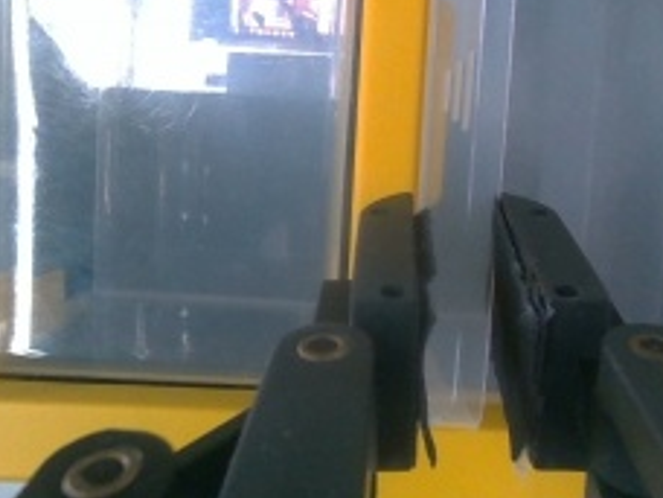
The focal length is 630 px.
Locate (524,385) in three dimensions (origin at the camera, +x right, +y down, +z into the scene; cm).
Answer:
(2.5, 1.7, 8.0)

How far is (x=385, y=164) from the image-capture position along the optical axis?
9.7 centimetres

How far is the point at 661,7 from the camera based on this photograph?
9.9 centimetres

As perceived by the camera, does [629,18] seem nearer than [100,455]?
No

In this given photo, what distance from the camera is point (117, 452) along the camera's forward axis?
0.07 m

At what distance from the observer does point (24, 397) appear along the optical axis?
10.3cm

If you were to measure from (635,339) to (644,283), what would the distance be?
0.150ft

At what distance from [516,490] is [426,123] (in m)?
0.06

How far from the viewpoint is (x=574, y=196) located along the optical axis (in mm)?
110

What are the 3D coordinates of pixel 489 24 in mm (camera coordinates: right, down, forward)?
(23, -33, 90)

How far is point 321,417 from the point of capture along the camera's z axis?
0.06 m

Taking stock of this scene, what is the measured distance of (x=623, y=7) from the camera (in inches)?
3.93

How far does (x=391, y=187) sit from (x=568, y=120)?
35 millimetres

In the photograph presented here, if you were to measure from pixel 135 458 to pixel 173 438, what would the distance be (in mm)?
36

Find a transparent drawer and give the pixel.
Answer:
(632, 152)

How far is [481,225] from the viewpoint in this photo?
0.309ft

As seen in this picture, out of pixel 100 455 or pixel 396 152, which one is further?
pixel 396 152
